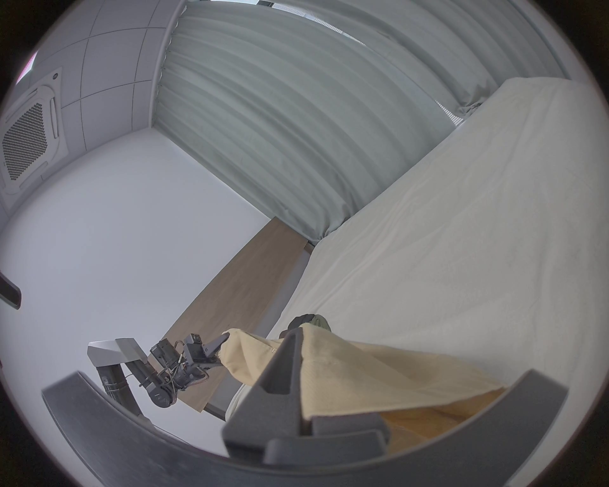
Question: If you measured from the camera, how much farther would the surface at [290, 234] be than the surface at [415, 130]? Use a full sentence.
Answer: From the viewpoint, the surface at [290, 234] is farther than the surface at [415, 130] by approximately 0.75 metres.

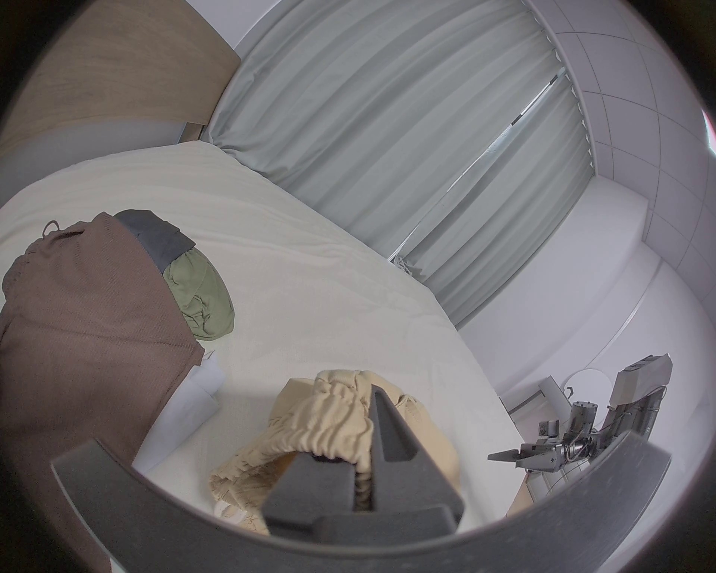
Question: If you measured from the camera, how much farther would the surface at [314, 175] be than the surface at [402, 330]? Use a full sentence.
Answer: From the viewpoint, the surface at [314, 175] is farther than the surface at [402, 330] by approximately 0.33 metres.

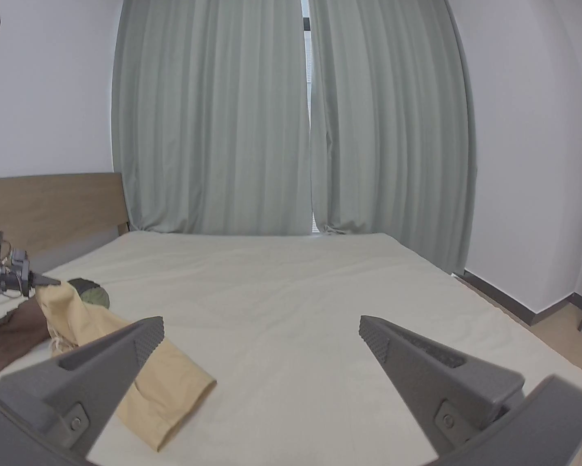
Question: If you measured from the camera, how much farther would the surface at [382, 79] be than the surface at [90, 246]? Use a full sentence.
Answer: From the viewpoint, the surface at [382, 79] is farther than the surface at [90, 246] by approximately 0.24 metres.

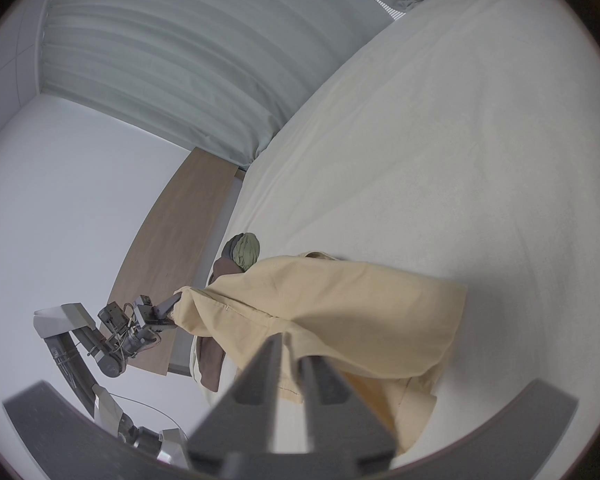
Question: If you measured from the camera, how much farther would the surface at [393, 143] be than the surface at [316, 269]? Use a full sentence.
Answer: From the viewpoint, the surface at [393, 143] is farther than the surface at [316, 269] by approximately 0.07 metres.

